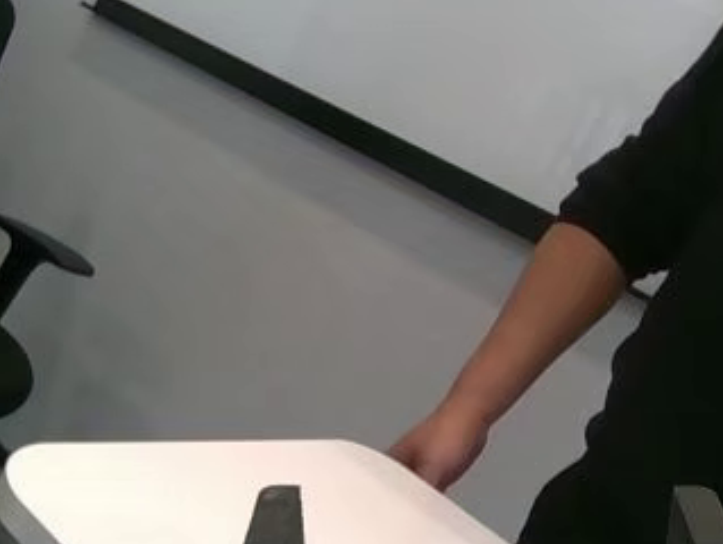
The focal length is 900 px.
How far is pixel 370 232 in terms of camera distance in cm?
161.9

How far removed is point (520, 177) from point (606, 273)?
64.5 cm

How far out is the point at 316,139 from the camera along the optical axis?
1.712 metres

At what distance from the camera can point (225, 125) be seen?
184.9cm

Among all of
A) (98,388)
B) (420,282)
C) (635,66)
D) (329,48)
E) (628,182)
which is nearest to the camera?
(628,182)

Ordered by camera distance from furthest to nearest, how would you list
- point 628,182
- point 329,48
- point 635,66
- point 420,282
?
1. point 329,48
2. point 420,282
3. point 635,66
4. point 628,182

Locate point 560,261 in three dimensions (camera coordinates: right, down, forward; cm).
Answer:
(19.3, -1.0, 85.4)

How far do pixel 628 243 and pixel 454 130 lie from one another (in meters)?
0.754

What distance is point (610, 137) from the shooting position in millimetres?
1394

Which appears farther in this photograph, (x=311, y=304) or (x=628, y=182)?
(x=311, y=304)

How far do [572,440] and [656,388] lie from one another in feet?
2.184

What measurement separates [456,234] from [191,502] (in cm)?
104.3

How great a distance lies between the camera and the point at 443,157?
155.6 centimetres

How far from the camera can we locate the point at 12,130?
7.381 feet

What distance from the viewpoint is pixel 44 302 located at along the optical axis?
210.2cm

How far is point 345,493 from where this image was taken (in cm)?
65.9

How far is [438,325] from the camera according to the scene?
152.0 cm

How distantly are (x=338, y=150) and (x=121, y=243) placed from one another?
590 millimetres

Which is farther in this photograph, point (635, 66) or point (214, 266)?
point (214, 266)

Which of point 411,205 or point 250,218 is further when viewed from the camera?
point 250,218

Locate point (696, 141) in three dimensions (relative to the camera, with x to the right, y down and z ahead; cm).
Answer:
(29.9, -11.6, 77.7)

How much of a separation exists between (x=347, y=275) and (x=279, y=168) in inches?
10.74

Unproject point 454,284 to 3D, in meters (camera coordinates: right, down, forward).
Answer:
(0.159, 0.021, 1.511)
